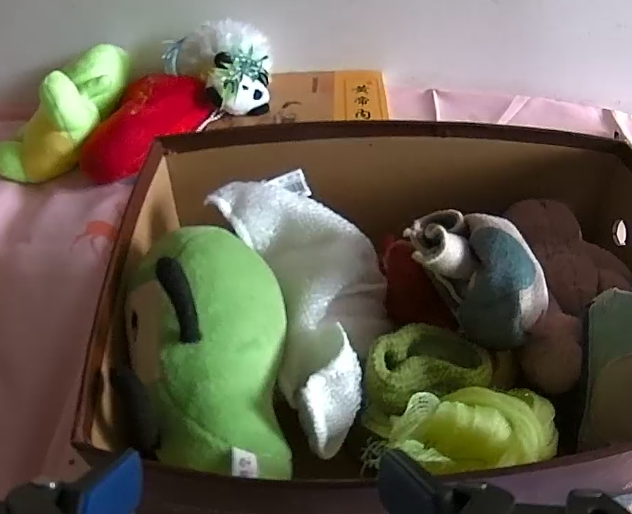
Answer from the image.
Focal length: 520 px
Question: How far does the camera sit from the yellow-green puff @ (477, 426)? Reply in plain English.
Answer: In camera coordinates, the yellow-green puff @ (477, 426) has a depth of 19.9 cm.

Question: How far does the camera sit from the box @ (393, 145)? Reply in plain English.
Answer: In camera coordinates, the box @ (393, 145) has a depth of 31.7 cm.

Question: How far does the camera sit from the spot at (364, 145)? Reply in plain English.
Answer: In camera coordinates, the spot at (364, 145) has a depth of 31.6 cm.

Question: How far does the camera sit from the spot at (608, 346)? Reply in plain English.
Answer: In camera coordinates, the spot at (608, 346) has a depth of 22.5 cm.

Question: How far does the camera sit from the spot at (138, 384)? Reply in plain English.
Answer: In camera coordinates, the spot at (138, 384) has a depth of 18.9 cm.

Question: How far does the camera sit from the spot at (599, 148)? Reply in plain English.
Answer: In camera coordinates, the spot at (599, 148) has a depth of 31.8 cm.

